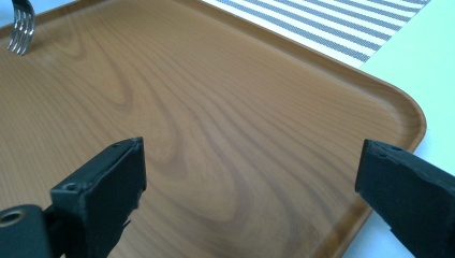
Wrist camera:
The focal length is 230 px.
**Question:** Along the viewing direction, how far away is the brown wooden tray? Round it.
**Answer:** About 6 inches

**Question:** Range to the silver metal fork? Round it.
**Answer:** About 10 inches

